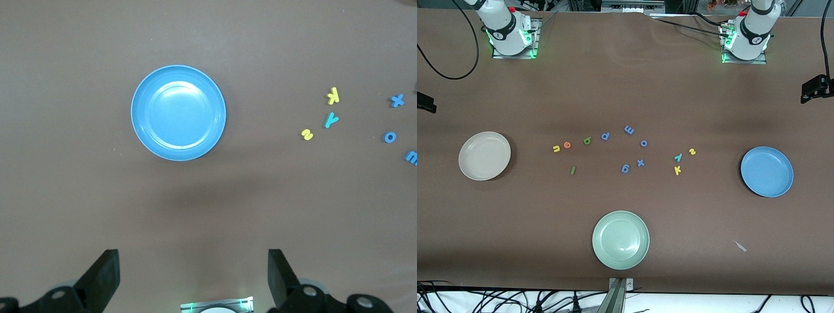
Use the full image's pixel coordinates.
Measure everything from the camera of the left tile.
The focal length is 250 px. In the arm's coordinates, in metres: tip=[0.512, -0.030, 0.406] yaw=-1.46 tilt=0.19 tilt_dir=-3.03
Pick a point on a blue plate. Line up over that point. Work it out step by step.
Blue plate: at (179, 112)
Going straight down, the gripper lands at: (205, 137)
Offset right in the picture ≈ -0.054 m
Offset up in the picture ≈ 0.054 m
Picture right, in the arm's axes = (cos(yaw), sin(yaw)) = (cos(-1.46), sin(-1.46)) = (0.111, -0.994)
Picture up, in the arm's axes = (-sin(yaw), cos(yaw)) = (0.994, 0.111)
Move = offset right * picture right + offset up * picture up = -0.054 * (0.111, -0.994) + 0.054 * (0.994, 0.111) = (0.048, 0.060) m
Target = tip + move = (0.512, -0.030) + (0.048, 0.060) = (0.560, 0.030) m
Distance to move = sqrt(0.048^2 + 0.060^2) = 0.077 m
Lined up to begin with (within 0.02 m)? 0.077 >= 0.02, so no
